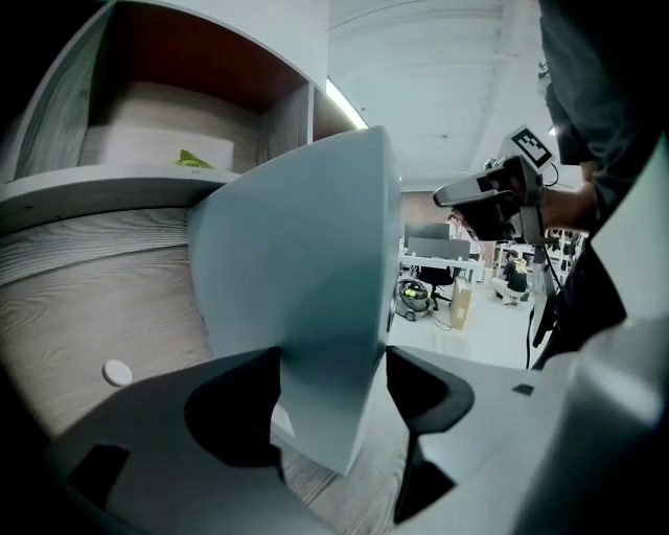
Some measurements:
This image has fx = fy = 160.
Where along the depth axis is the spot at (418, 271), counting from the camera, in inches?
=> About 88.5 inches
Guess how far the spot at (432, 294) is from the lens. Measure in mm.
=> About 2048 millimetres
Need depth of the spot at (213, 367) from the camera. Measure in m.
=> About 0.062 metres
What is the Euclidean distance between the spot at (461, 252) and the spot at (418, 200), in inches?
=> About 130.5 inches
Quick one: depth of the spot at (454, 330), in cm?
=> About 147.7 centimetres
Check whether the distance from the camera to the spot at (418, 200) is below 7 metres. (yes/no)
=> Yes
